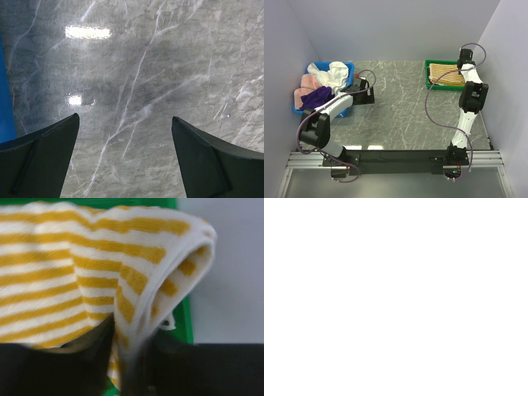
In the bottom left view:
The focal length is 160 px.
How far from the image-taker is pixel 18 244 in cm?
16.4

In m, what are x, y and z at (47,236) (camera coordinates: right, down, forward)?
(-0.094, -0.065, 0.173)

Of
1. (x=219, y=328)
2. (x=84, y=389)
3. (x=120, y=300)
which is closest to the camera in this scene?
(x=84, y=389)

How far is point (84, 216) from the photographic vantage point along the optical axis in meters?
0.17

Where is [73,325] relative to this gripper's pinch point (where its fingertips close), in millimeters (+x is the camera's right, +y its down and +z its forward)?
(-65, 14, 34)

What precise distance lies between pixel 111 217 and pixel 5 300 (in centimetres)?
13.5

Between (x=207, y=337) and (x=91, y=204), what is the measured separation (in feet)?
0.77

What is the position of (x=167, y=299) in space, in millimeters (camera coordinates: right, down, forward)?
(22, 2, 111)

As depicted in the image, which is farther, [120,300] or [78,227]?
[78,227]

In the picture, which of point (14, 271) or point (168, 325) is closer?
point (14, 271)

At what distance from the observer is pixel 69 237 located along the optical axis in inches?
6.81

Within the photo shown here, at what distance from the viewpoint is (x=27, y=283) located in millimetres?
169

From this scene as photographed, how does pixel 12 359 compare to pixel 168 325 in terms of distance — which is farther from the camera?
pixel 168 325

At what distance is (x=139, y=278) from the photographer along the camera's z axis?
0.326ft

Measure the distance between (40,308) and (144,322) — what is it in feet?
0.43

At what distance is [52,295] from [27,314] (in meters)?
0.03

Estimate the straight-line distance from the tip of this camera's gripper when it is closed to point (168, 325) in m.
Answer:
0.10

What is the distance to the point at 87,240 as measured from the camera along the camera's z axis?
161 mm

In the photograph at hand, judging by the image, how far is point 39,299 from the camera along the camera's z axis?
6.81 inches

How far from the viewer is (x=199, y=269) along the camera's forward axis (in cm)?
10.9

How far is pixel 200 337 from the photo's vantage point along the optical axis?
240 millimetres

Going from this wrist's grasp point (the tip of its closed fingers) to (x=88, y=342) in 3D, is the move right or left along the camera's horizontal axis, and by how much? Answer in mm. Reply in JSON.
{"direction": "left", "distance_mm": 18}

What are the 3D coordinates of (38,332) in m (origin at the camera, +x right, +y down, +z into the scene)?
(-0.106, 0.040, 0.175)

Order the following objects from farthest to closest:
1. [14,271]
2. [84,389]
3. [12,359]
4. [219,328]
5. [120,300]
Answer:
1. [219,328]
2. [14,271]
3. [120,300]
4. [84,389]
5. [12,359]

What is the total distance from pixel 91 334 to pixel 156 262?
0.183 ft

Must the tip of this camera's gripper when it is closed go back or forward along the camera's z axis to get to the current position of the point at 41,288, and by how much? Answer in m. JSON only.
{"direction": "forward", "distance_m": 0.023}

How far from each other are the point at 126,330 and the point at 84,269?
0.09 metres
